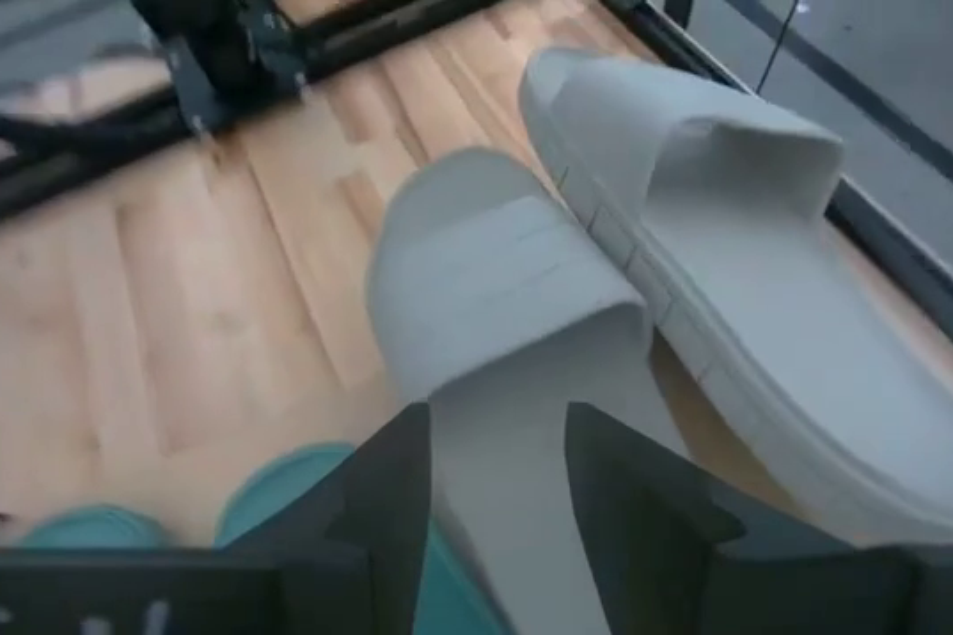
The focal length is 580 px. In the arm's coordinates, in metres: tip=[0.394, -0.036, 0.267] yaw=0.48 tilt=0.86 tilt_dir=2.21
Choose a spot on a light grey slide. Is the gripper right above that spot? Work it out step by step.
Light grey slide: at (510, 318)
Going straight down, the gripper lands at: (538, 522)
Gap right in the image ≈ -0.004 m
Gap up in the image ≈ 0.060 m
Image right, in the arm's axes = (cos(yaw), sin(yaw)) = (cos(0.48), sin(0.48)) = (0.887, 0.462)
Image up, in the arm's axes = (-sin(yaw), cos(yaw)) = (-0.462, 0.887)
Move = gap right * image right + gap up * image up = -0.004 * (0.887, 0.462) + 0.060 * (-0.462, 0.887) = (-0.031, 0.051) m
New position = tip + move = (0.394, -0.036) + (-0.031, 0.051) = (0.363, 0.015) m
Distance to move = sqrt((-0.031)^2 + 0.051^2) = 0.060 m
Lined up (within 0.02 m)? 0.060 >= 0.02, so no
